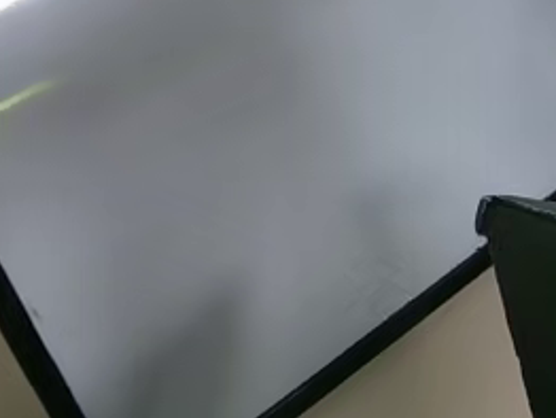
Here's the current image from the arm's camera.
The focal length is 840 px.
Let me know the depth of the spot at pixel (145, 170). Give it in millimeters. The camera is separated from the spot at pixel (145, 170) by 143 mm.
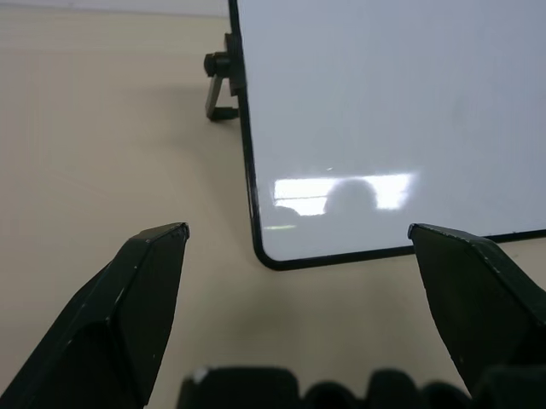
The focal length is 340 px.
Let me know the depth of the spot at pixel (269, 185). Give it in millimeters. The camera is separated from the spot at pixel (269, 185) by 173 mm.
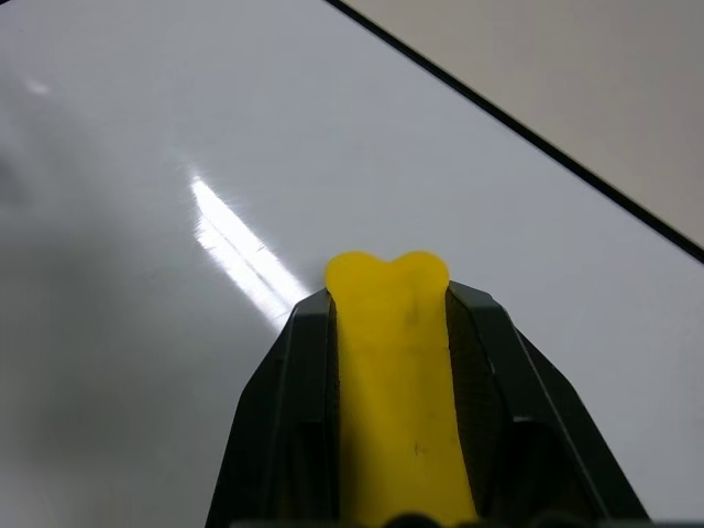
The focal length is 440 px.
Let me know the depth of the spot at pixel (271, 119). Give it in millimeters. The camera is separated from the spot at pixel (271, 119) by 145 mm.
